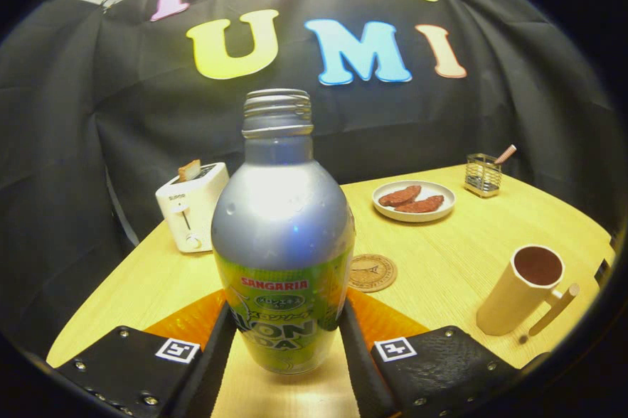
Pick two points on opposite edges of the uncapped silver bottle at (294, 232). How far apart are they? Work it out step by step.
Actual size ≈ 5.7 cm
Edges: (213, 219), (353, 242)
Size in the image = √((353 − 213)² + (242 − 219)²) = 142 px
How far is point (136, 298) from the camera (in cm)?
31.3
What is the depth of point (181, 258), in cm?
43.9
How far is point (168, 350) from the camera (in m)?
0.062
